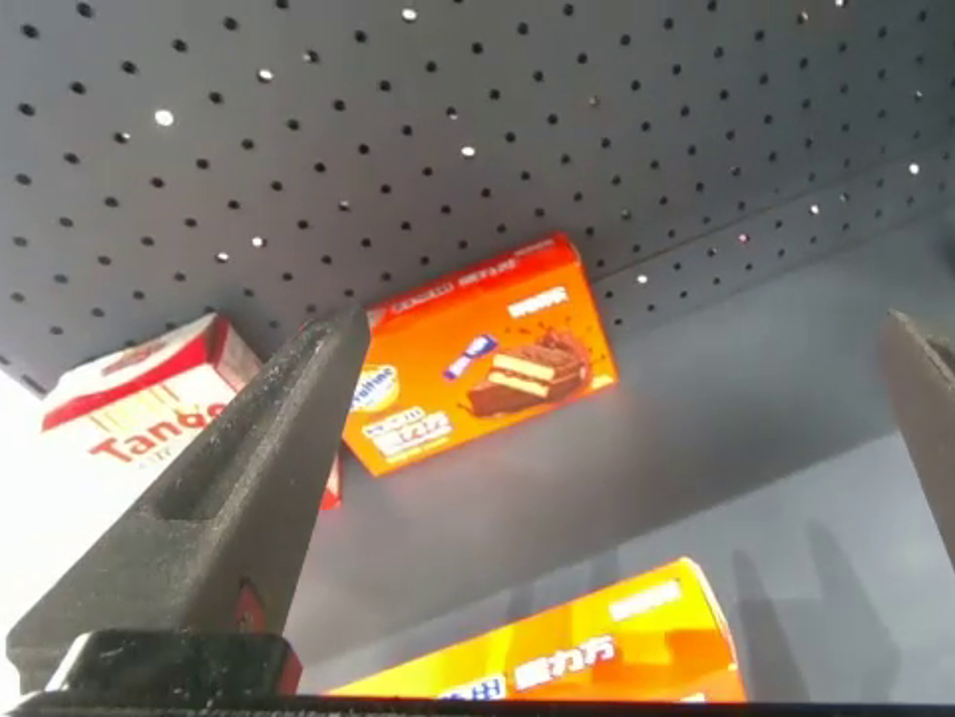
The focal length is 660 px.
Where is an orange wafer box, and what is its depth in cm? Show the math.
Location: (134, 405)
Edge pixels: (82, 453), (219, 317)
Size in pixels = sqrt((219 - 82)^2 + (453 - 317)^2) = 193 px
Actual size: about 10.0 cm
Depth = focal length * actual size / size in pixels = 660 * 10.0 / 193 = 34.2 cm
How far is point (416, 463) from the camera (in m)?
0.43
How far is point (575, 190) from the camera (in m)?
0.39
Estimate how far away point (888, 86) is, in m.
0.40
